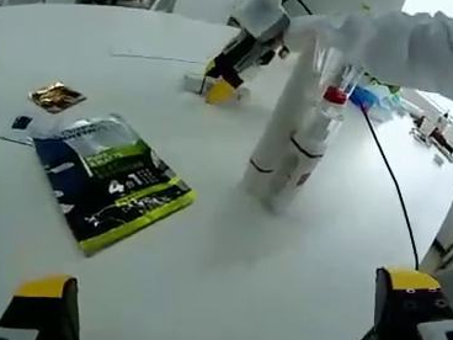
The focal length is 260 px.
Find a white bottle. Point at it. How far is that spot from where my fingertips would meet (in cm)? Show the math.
Where the fingertips would meet: at (221, 254), depth ≈ 12.4 cm
White bottle: at (308, 145), depth ≈ 21.9 cm
Ahead = object depth − fingertip depth = 21.9 − 12.4 = 9.5 cm
Right of the fingertips ≈ 7.4 cm
Down from the fingertips ≈ -5.8 cm
Distance = √(ahead² + right² + down²) = √(9.5² + 7.4² + (-5.8)²) = 13.4 cm
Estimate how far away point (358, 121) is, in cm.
66.0
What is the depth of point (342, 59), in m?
0.231
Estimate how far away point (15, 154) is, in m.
0.201
